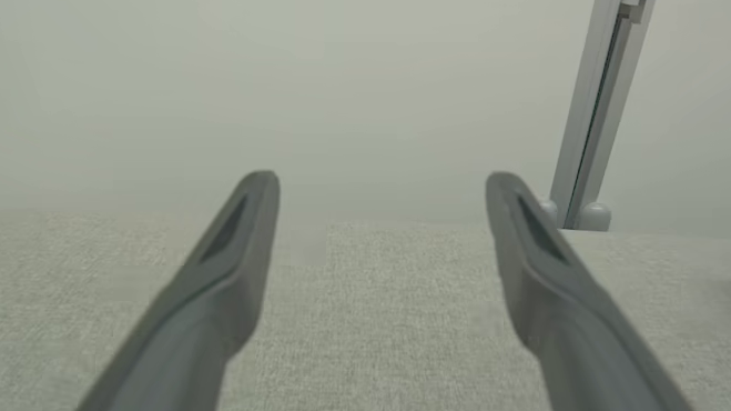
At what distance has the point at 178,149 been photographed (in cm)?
67.0

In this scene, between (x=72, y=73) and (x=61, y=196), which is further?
(x=61, y=196)

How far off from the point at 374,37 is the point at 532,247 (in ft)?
1.78

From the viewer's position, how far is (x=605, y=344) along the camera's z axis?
7.0cm

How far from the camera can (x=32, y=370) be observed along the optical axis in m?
0.25

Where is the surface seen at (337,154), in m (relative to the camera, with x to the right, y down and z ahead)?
(-0.034, -0.062, 0.663)

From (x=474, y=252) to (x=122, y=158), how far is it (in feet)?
1.64

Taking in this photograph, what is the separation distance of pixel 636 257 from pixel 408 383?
0.20 metres

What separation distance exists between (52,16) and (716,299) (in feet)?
2.21

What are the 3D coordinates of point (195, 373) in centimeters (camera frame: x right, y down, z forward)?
(-2.1, 2.1, 7.1)

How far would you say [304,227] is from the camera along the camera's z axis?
1.234 ft

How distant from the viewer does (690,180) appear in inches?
26.27

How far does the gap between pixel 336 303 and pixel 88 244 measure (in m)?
0.17

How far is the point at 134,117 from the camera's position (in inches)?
25.65

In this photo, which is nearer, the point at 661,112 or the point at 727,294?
the point at 727,294

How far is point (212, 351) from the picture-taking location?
77 millimetres

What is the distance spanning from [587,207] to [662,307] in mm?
409

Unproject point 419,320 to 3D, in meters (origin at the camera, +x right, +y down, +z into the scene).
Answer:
(0.028, 0.059, 0.288)

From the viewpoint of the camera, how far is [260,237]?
9.2 cm

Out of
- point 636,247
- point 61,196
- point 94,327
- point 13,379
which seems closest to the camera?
point 13,379

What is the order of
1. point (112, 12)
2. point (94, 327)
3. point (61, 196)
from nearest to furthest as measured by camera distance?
point (94, 327)
point (112, 12)
point (61, 196)

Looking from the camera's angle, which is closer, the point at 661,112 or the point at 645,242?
the point at 645,242

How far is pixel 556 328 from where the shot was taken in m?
0.08
